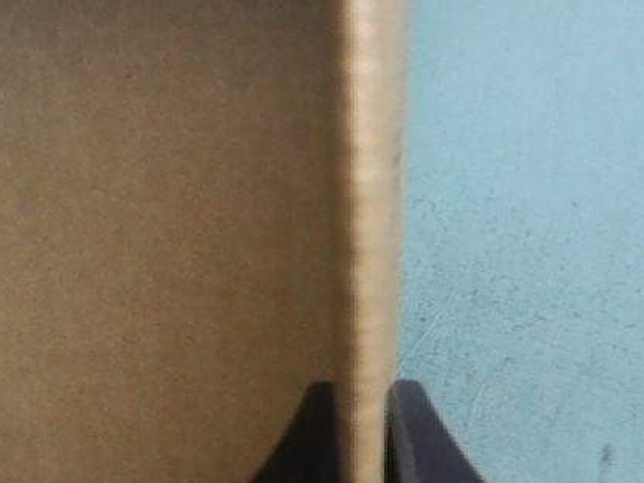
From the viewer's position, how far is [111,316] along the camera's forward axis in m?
0.170

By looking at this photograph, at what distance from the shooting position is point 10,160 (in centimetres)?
16.2

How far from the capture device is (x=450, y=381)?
421 mm

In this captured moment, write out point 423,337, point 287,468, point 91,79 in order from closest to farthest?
1. point 287,468
2. point 91,79
3. point 423,337

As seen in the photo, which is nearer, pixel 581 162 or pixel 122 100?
pixel 122 100

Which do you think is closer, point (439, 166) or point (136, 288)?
point (136, 288)

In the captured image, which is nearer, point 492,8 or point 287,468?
point 287,468

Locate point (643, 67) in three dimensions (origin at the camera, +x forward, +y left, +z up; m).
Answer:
(0.493, -0.209, 0.113)

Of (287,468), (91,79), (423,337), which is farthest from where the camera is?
(423,337)

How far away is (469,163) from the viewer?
471 mm

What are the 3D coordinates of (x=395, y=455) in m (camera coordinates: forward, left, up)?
(0.094, -0.009, -0.026)

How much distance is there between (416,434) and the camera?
0.330 ft

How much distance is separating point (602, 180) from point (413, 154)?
117mm

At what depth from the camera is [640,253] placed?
0.444 meters

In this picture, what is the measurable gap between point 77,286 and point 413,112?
0.349m

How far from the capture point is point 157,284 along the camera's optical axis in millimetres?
166

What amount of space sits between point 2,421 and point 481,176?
34.3cm

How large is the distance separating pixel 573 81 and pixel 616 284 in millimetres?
140

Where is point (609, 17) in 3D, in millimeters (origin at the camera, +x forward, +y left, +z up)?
(509, -192, 150)

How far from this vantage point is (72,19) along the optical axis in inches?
6.00

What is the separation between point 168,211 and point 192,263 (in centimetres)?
1.2

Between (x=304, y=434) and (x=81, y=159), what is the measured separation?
8.7cm

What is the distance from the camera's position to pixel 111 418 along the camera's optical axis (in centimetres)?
17.8
